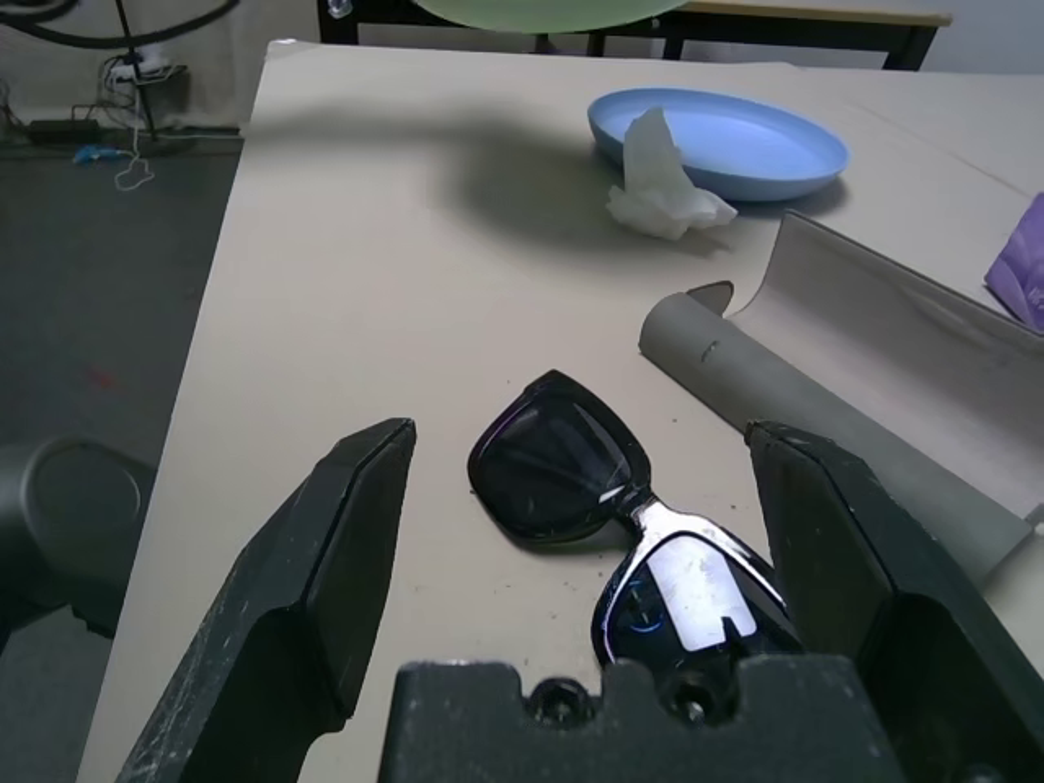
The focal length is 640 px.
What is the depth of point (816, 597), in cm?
9.5
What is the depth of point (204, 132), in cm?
222.9
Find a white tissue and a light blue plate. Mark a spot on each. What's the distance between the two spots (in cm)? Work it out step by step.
White tissue: at (658, 203), depth ≈ 36.3 cm
Light blue plate: at (747, 150), depth ≈ 48.5 cm
Difference across the image ≈ 12.2 cm
Depth difference = 48.5 - 36.3 = 12.2 cm
Distance = √(difference across the image² + depth difference²) = √(12.2² + 12.2²) = 17.3 cm
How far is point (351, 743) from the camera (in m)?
0.15
